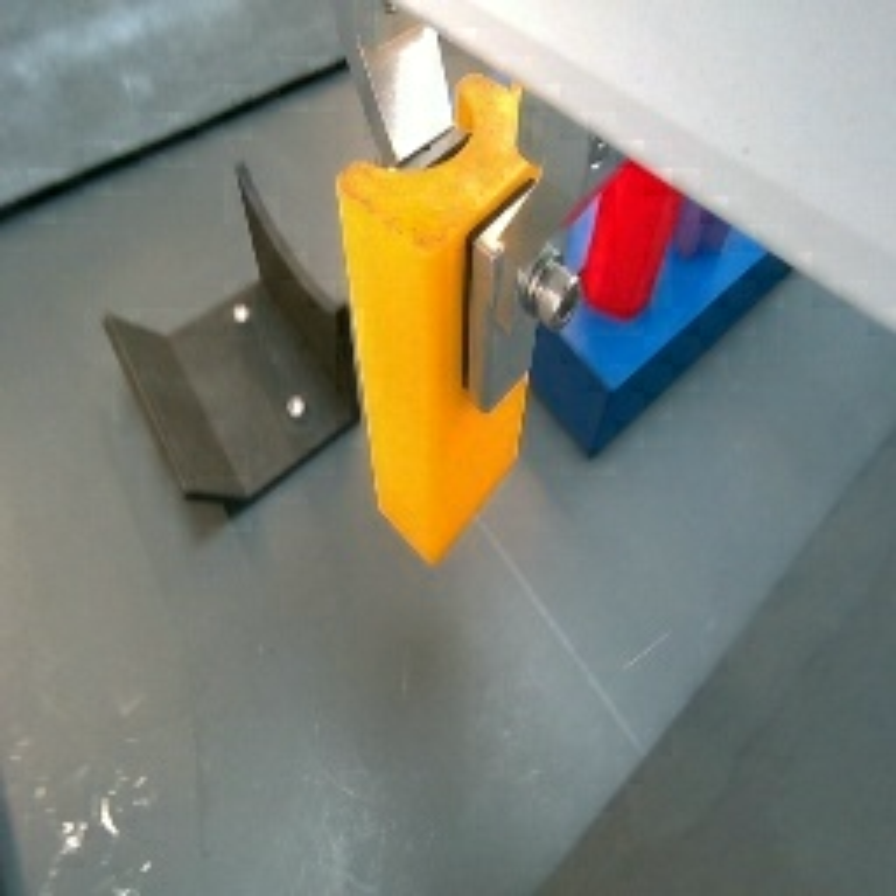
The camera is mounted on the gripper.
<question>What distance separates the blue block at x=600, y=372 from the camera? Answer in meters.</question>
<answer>0.299 meters</answer>
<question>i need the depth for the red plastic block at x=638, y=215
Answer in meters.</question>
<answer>0.276 meters</answer>
